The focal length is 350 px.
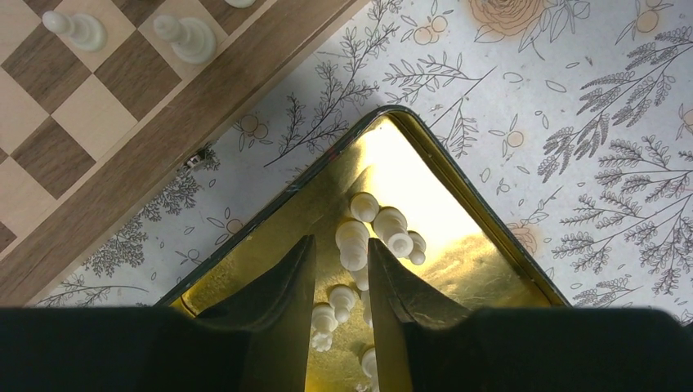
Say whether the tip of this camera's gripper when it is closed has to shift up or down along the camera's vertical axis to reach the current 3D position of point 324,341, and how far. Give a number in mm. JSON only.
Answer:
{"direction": "down", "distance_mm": 58}

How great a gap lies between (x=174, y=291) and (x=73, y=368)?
14.8cm

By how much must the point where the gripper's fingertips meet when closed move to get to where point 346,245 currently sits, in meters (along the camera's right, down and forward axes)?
(0.001, 0.005, 0.034)

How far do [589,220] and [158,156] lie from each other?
24.5cm

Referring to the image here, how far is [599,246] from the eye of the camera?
0.212m

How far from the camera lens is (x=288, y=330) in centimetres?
7.4

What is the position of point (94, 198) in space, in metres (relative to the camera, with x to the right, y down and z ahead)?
(-0.131, -0.001, 0.179)

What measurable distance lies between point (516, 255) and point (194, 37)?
0.205 meters

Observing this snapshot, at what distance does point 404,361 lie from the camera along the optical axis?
0.056 metres

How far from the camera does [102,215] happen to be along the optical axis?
18.1 centimetres

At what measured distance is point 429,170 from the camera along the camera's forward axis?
19.8cm

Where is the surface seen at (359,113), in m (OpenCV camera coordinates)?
(0.006, -0.048, 0.195)

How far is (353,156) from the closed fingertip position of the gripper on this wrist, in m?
0.064

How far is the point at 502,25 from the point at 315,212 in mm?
144

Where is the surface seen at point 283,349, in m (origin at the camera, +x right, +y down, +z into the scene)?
(-0.013, 0.029, 0.068)

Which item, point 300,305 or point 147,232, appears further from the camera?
point 147,232

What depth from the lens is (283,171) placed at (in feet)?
0.662

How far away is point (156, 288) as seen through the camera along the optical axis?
217mm

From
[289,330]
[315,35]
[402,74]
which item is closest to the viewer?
[289,330]

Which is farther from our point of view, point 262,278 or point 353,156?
point 353,156

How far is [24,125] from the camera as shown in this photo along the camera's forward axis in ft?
0.562

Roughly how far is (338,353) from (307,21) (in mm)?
190

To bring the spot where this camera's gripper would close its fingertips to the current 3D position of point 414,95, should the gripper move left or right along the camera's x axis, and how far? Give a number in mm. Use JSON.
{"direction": "right", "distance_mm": 39}

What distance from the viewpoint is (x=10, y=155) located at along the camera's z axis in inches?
6.86

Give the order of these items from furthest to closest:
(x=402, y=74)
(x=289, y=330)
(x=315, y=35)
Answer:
(x=402, y=74) > (x=315, y=35) > (x=289, y=330)

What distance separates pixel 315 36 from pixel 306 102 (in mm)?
37

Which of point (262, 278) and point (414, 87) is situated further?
point (414, 87)
